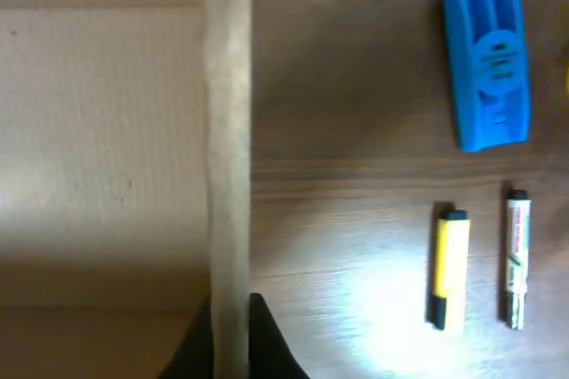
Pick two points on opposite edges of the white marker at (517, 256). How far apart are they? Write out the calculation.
True size ≈ 14.1 cm
Edges: (515, 329), (519, 191)
Size in the image = √((519 - 515)² + (329 - 191)²) = 138 px
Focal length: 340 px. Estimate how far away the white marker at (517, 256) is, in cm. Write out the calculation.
Distance = focal length × true size / size in the image = 340 × 14.1 / 138 = 34.7 cm
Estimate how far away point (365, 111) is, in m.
0.305
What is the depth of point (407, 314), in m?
0.331
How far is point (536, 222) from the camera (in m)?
0.338
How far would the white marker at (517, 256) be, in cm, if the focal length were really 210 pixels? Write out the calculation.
Distance = focal length × true size / size in the image = 210 × 14.1 / 138 = 21.5 cm
